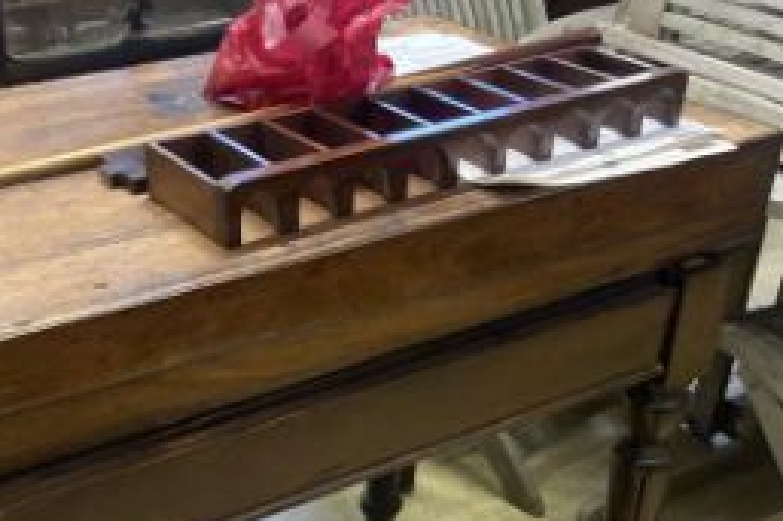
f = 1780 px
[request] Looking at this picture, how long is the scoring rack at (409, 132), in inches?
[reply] It measures roughly 22.4 inches.
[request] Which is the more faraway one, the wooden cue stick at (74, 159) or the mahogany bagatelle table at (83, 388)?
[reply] The wooden cue stick is further away.
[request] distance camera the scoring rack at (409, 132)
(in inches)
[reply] The camera is 71.4 inches from the scoring rack at (409, 132).
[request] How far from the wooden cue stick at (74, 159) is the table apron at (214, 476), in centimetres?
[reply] It's about 41.2 centimetres.
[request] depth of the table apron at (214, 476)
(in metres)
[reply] Depth: 1.787 metres.
